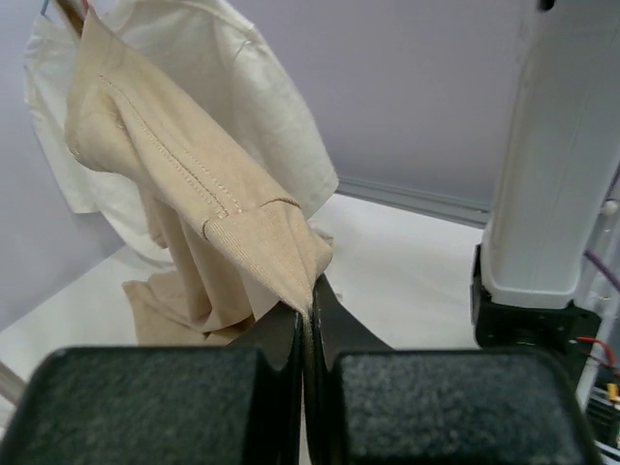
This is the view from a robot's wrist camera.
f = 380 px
Give me the range from the camera to the spot at (343,102).

71.2 cm.

distance camera the spot at (577,362)

31.0 cm.

How long would a straight line from the spot at (577,362) to the spot at (327,232) be?

39.4 cm.

I want the one farther from the camera, the spot at (35,162) or the spot at (591,209).

The spot at (35,162).

Please determine how far apart the spot at (287,351) and the spot at (412,211) are.

59.2 cm.

Measure the straight-line distance from the spot at (35,162) to the spot at (591,209).

81.2 cm.

How far does the camera sit from the spot at (327,232)?

63.4 cm.

Tell me which of the spot at (412,211) and the spot at (287,351) is more distant from the lens.

The spot at (412,211).

